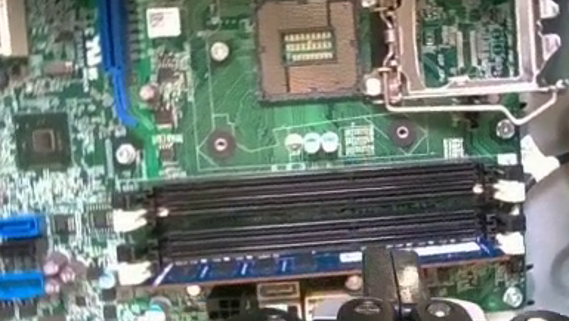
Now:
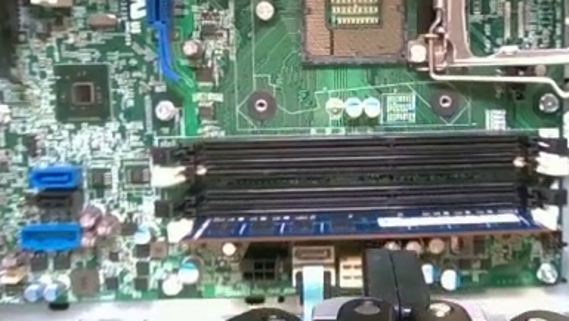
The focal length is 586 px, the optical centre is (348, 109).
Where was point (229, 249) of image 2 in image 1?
[194, 289]
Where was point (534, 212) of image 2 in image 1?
[495, 237]
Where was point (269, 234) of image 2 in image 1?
[231, 276]
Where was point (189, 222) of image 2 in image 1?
[152, 265]
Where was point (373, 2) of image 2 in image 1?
[326, 38]
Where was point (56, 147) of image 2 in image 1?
[18, 195]
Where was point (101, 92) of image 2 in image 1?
[61, 139]
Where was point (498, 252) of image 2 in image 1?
[463, 278]
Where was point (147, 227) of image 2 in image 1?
[112, 270]
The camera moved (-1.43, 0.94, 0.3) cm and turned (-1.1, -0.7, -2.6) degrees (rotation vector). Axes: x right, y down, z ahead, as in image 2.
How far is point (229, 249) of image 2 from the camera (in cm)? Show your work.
Match in image 1: (194, 289)
Lens distortion: small
Without the rotation = (194, 289) rotated by (1.1, 0.7, 2.6) degrees = (195, 269)
Disparity in x = 195 - 229 = -34 px
Pixels from centre = 195 - 348 = -153 px
Depth = (focal length * move right - pixels from centre * move ahead) / disparity = (586 * (-1.43) - (-153) * 0.3) / (-34) = (-837.98 - (-45.9)) / (-34) = -792.08 / (-34) = 23.3 cm
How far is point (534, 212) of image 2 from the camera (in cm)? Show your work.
Match in image 1: (495, 237)
Lens distortion: small
Without the rotation = (495, 237) rotated by (1.1, 0.7, 2.6) degrees = (496, 232)
Disparity in x = 496 - 534 = -38 px
Pixels from centre = 496 - 348 = 148 px
Depth = (focal length * move right - pixels from centre * move ahead) / disparity = (586 * (-1.43) - 148 * 0.3) / (-38) = (-837.98 - 44.4) / (-38) = -882.38 / (-38) = 23.2 cm
